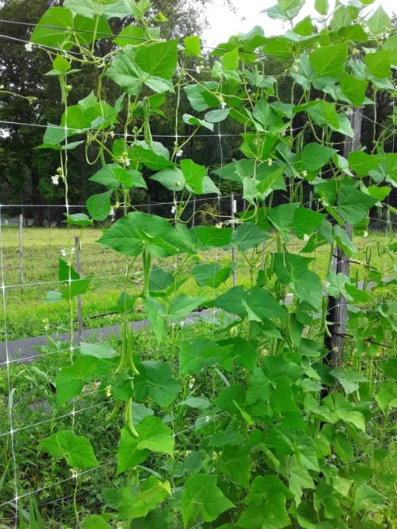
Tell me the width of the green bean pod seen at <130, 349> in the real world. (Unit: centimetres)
1.0 centimetres.
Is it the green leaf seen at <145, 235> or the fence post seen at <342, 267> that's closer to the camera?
The green leaf.
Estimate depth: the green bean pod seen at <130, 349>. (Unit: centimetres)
154.7 centimetres.
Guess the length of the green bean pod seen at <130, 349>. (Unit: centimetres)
11.1 centimetres.
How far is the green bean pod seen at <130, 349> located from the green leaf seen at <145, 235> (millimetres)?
266 millimetres.
